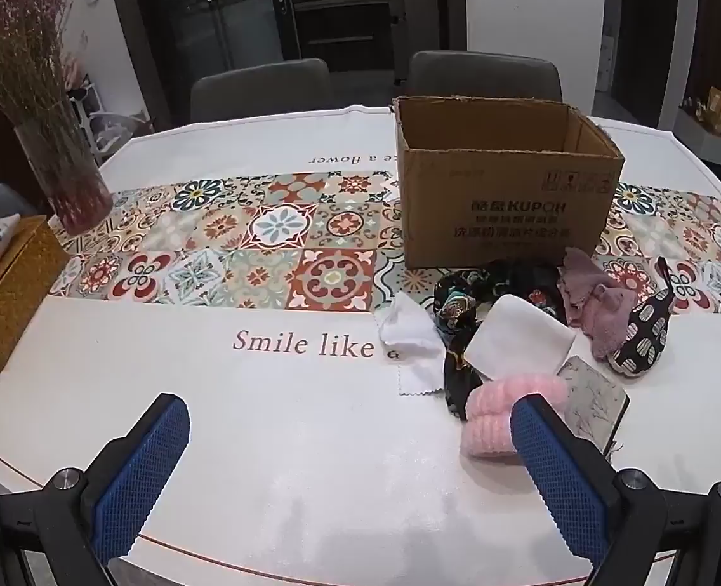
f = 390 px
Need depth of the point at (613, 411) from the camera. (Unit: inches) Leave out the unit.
11.4

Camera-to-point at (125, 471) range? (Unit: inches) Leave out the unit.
2.8

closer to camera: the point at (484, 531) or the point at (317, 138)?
point at (484, 531)

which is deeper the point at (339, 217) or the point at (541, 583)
point at (339, 217)

